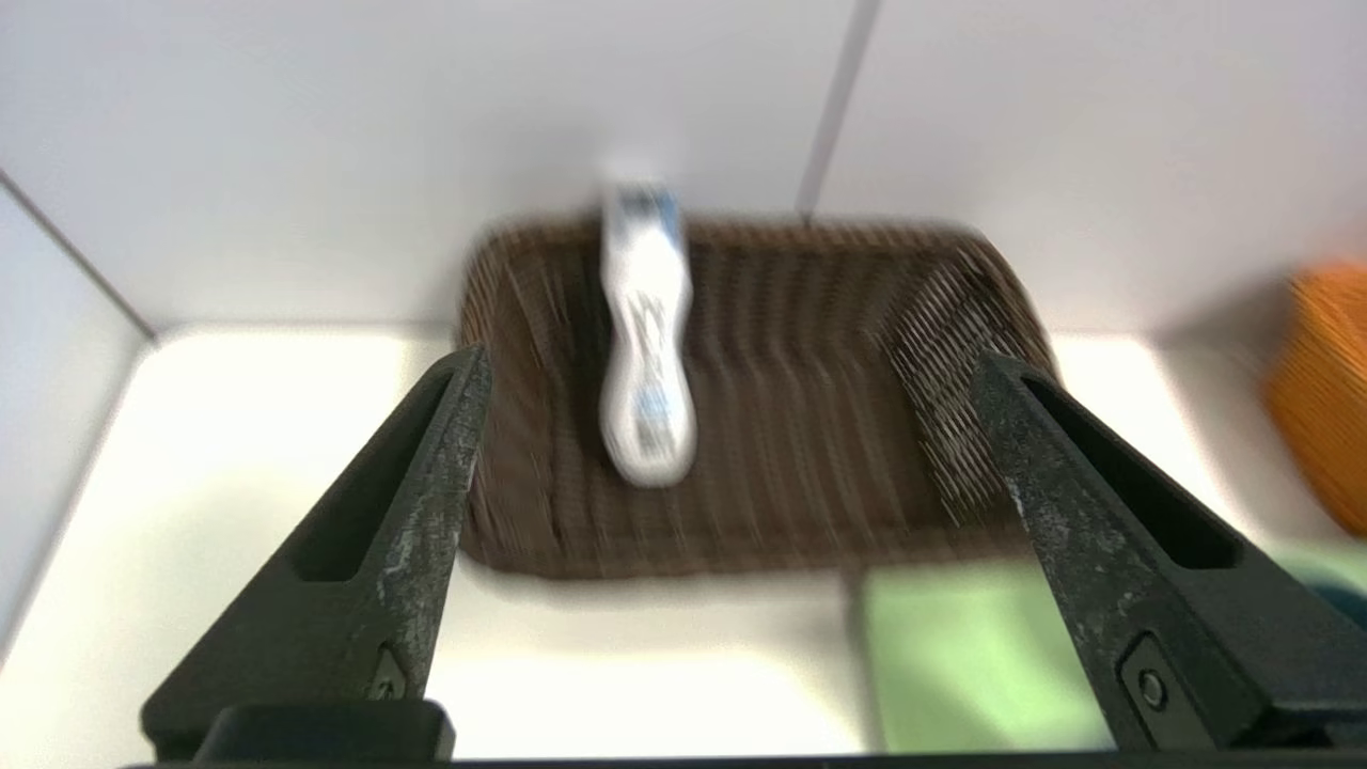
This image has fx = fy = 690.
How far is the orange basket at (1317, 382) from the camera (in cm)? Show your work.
Real size ≈ 14.6 cm
Edge pixels: (1315, 269), (1315, 493)
Size in the image = 493 - 269 = 224 px
Distance = focal length × real size / size in the image = 690 × 14.6 / 224 = 45.0 cm
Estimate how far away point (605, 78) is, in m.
0.32
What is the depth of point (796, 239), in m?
0.39
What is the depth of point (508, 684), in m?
0.35
